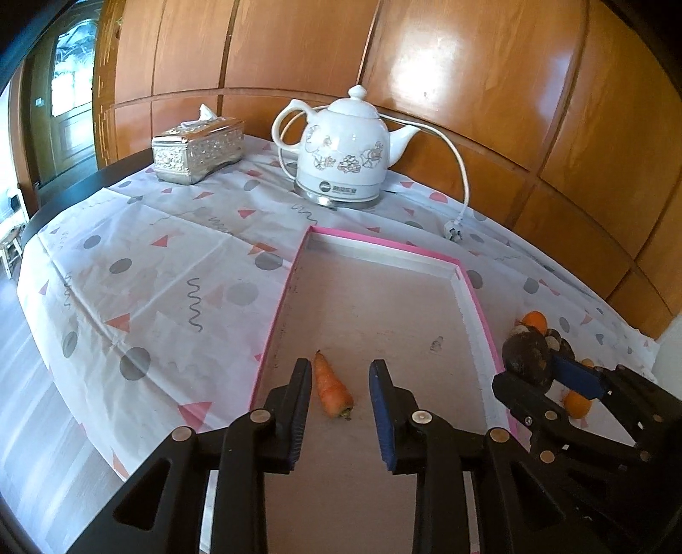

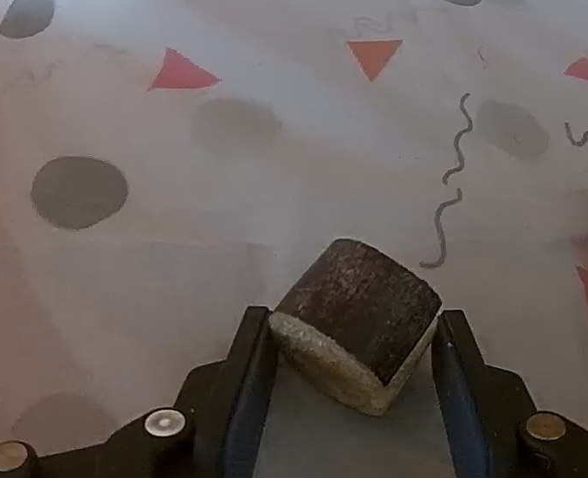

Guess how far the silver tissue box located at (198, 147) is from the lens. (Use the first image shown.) about 351 millimetres
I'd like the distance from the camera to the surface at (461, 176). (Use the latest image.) about 169 millimetres
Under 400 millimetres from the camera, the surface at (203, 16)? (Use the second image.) yep
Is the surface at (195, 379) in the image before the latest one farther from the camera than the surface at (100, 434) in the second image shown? yep
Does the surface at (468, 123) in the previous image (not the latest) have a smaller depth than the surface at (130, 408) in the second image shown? nope
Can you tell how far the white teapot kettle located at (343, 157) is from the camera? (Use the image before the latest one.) about 334 millimetres
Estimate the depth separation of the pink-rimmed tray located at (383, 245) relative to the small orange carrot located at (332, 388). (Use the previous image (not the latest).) about 127 millimetres
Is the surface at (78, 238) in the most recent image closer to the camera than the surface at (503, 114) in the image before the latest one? yep
